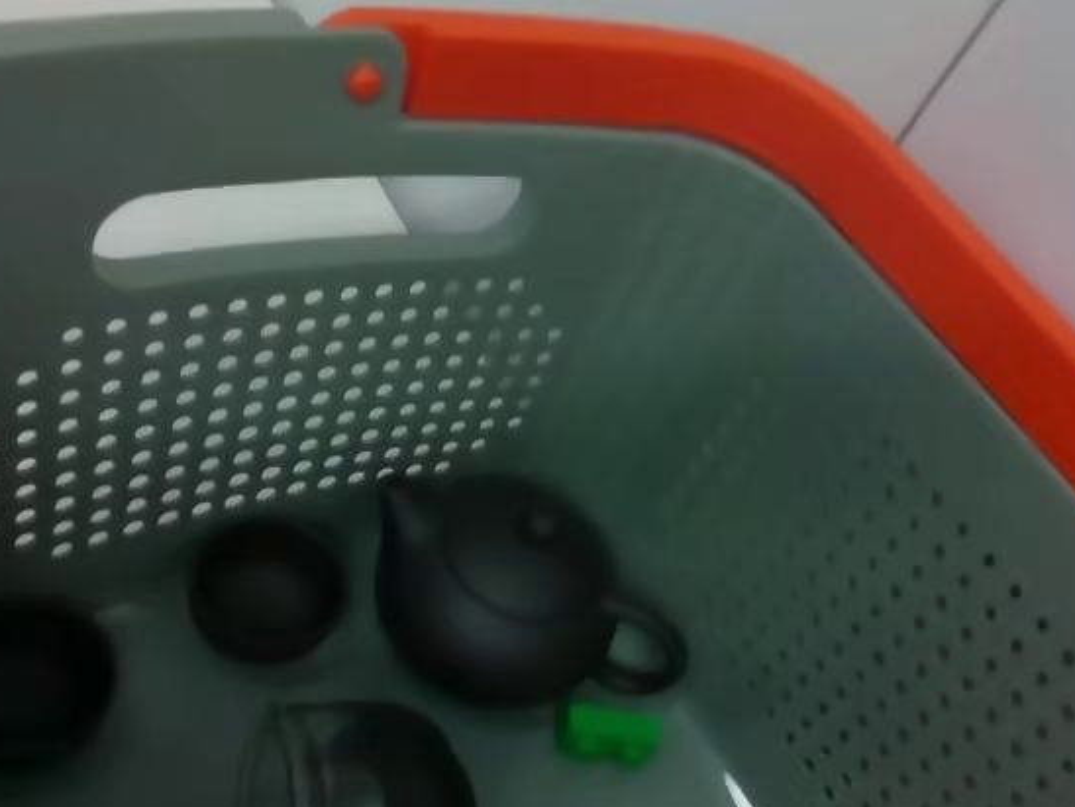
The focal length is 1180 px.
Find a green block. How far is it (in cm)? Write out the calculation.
Position in the image: (611, 731)
Edges: (556, 725), (660, 745)
Apparent size = sqrt((660 - 556)^2 + (745 - 725)^2) = 106 px
Actual size: about 3.5 cm
Depth = focal length * actual size / apparent size = 1180 * 3.5 / 106 = 39.0 cm
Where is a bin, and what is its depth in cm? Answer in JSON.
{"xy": [852, 590], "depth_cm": 34.4}
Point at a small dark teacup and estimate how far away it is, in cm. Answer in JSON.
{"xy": [265, 586], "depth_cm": 36.4}
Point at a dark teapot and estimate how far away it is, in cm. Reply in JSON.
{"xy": [499, 590], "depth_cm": 35.7}
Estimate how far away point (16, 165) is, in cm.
23.4
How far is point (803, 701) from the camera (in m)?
0.371
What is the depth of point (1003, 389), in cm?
29.5
